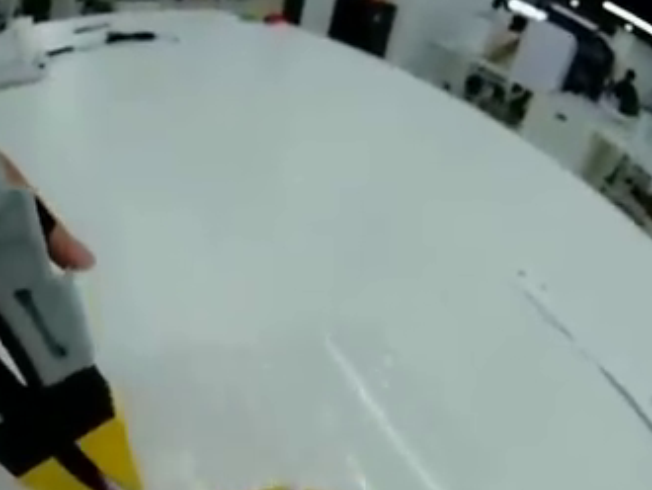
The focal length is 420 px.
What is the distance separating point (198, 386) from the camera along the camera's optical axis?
257 millimetres

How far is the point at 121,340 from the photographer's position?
268mm

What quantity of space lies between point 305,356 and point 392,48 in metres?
2.559

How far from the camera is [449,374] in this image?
32.0cm

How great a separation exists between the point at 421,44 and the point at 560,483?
107.58 inches

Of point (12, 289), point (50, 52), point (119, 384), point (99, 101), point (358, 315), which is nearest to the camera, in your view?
point (12, 289)

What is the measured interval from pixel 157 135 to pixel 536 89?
2.191 m

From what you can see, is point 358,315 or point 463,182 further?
point 463,182

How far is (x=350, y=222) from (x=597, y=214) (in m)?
0.614

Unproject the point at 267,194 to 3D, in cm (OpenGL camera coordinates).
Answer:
(-6.4, 5.6, -46.0)

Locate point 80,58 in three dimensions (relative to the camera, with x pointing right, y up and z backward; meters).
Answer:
(-0.540, 0.442, -0.764)

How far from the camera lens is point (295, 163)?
0.534 meters

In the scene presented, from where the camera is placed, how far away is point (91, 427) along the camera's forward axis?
12.7cm

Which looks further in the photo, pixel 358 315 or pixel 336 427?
pixel 358 315

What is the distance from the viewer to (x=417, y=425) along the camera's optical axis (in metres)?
0.274

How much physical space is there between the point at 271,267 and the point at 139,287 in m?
0.117

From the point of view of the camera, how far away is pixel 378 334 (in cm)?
33.6

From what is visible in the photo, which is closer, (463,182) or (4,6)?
(463,182)

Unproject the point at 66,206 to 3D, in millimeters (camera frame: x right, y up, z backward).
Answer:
(-261, 45, -365)

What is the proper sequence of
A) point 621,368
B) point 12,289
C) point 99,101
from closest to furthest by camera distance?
point 12,289, point 621,368, point 99,101

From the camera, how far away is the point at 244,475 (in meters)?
0.218

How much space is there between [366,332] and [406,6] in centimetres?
256.5

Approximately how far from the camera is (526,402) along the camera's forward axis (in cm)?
31.5
